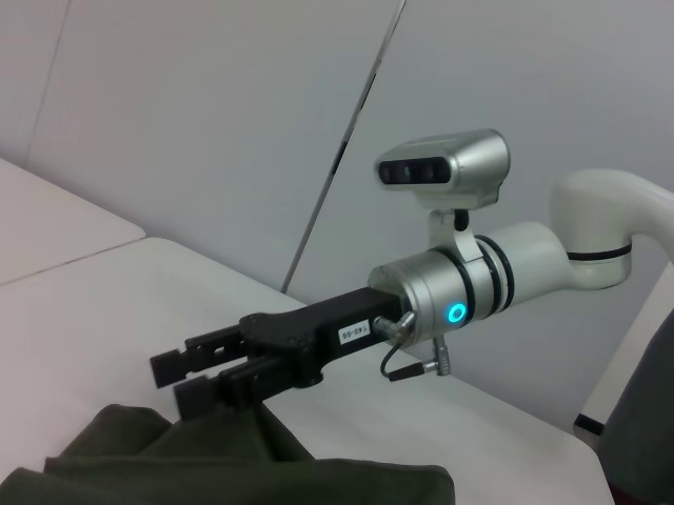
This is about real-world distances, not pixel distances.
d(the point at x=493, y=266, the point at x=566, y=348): 14.3 inches
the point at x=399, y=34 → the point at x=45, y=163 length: 18.7 inches
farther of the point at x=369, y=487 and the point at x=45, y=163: the point at x=45, y=163
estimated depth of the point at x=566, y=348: 29.5 inches
